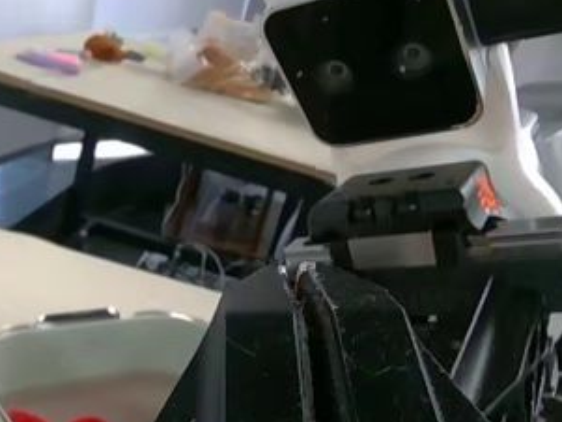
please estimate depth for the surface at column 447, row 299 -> about 0.157 m
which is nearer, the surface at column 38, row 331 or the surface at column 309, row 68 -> the surface at column 309, row 68
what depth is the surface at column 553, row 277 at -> about 0.154 m
